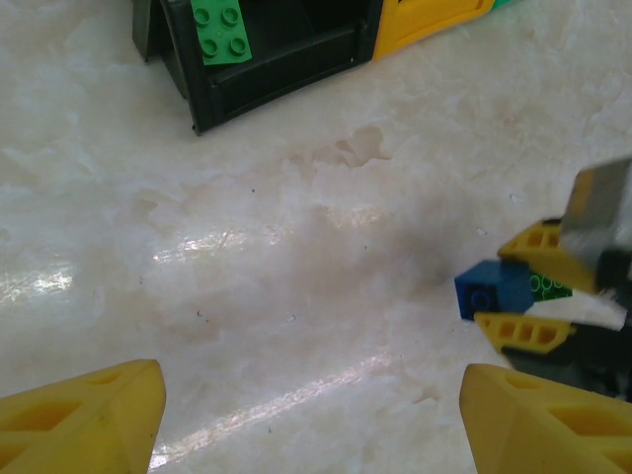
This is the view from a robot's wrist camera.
fingers to the green brick @ x=222, y=37 how far
Answer in millimeters. Answer: 191 mm.
Along the direction of approach, how far does the blue brick @ x=495, y=286 lie ahead of the tips (millimeters)? Answer: 133 mm.
Q: lateral offset of the blue brick @ x=495, y=286 from the end effector's fingertips. Answer in millimeters. Answer: Right: 113 mm.
